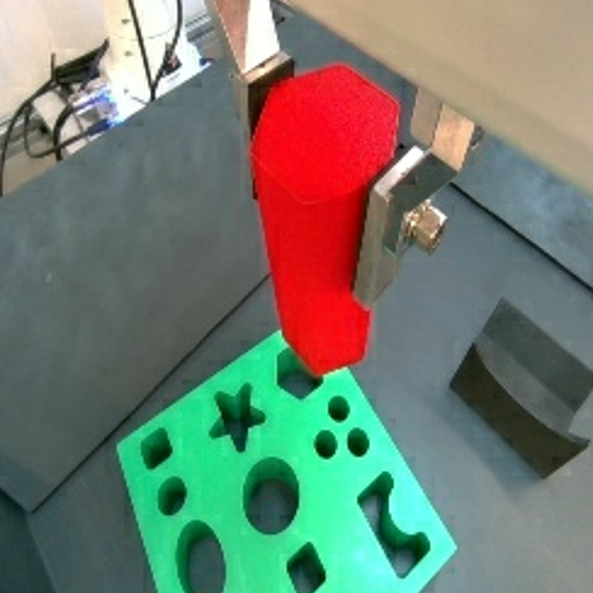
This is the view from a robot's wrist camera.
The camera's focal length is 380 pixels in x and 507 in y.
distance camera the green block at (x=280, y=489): It's roughly 0.385 metres from the lens.
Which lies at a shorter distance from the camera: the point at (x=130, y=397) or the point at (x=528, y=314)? Should be the point at (x=130, y=397).
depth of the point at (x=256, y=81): About 0.129 metres from the camera.
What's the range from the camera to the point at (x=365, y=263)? Roughly 0.127 metres.
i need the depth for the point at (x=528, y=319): About 0.455 metres from the camera.
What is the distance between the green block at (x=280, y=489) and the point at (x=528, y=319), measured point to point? Looks like 0.328 metres.
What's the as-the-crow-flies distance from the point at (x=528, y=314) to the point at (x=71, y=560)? Somewhere around 0.566 metres.
